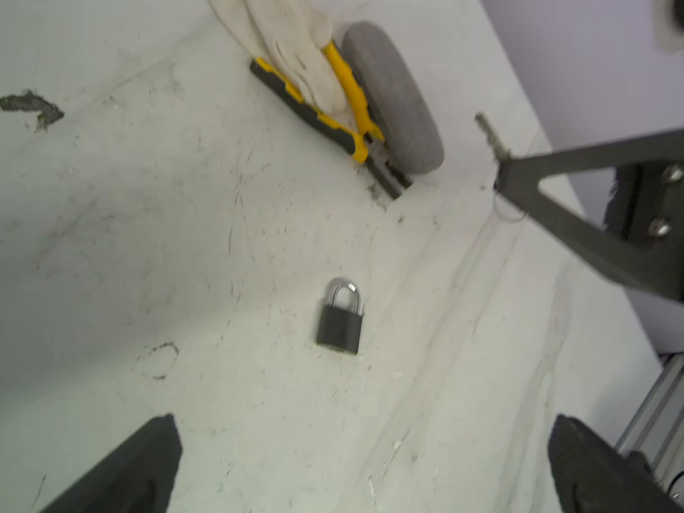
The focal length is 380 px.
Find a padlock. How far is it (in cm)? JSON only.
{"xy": [341, 323], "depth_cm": 28.5}
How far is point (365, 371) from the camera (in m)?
0.294
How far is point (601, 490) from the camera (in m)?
0.076
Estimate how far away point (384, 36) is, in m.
0.393
